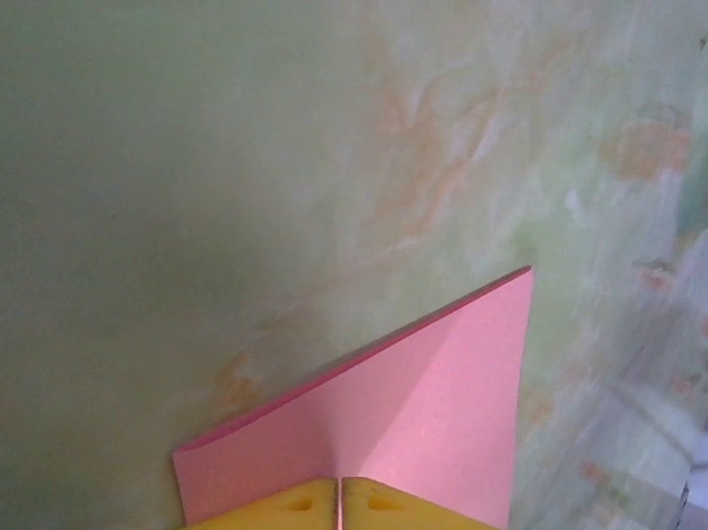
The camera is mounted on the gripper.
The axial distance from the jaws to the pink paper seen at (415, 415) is 1.5 centimeters.
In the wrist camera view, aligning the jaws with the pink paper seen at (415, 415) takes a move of 1.6 centimeters to the right and 0.0 centimeters up.
